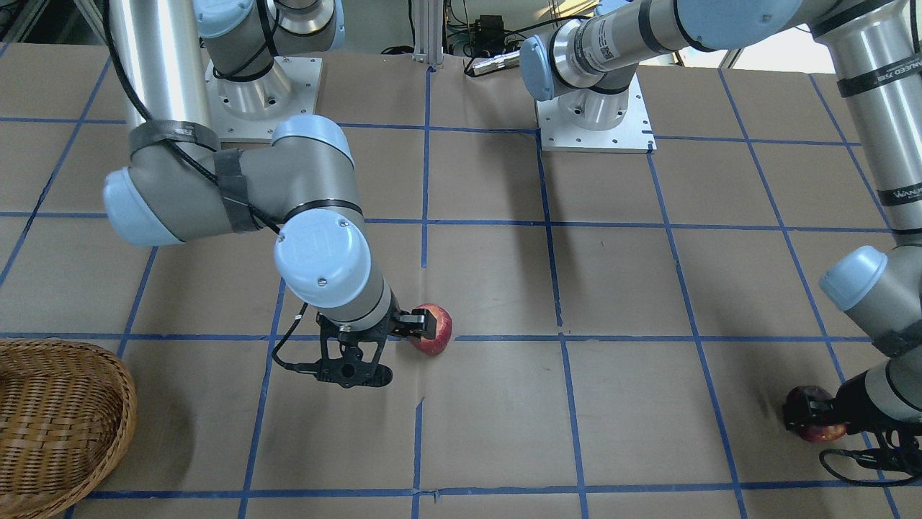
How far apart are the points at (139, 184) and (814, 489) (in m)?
0.972
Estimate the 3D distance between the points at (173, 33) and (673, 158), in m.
0.951
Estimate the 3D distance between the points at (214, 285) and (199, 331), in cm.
8.6
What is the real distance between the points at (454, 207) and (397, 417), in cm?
41.6
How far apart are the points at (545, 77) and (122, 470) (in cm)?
91.5
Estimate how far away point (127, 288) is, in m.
0.870
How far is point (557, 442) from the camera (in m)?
0.777
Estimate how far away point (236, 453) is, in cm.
74.6
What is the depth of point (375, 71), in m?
1.166
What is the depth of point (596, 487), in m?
0.748
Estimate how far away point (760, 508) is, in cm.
74.4
